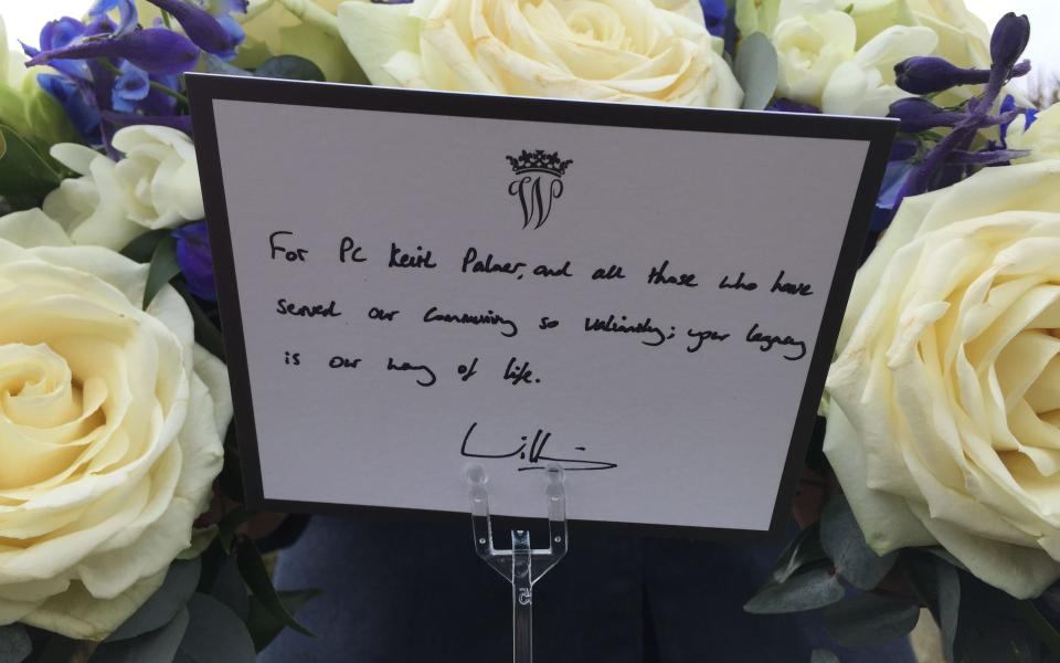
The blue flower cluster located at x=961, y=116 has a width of 3.6 centimetres.
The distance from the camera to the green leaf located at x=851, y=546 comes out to 31.3 centimetres.
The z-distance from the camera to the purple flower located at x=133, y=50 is 30.7 centimetres.
